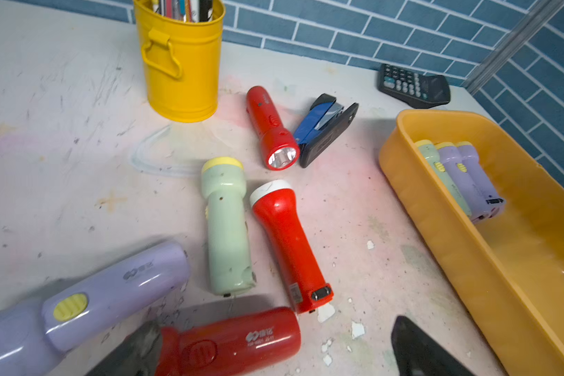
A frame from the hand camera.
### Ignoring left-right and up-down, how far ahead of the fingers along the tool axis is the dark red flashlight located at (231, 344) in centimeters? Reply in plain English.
Around 3.6 centimeters to go.

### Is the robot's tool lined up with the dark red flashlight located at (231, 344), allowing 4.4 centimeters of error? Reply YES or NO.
NO.

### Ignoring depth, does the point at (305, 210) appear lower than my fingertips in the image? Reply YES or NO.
NO.

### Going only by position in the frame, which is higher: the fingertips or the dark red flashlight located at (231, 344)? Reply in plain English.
The fingertips are higher in the frame.

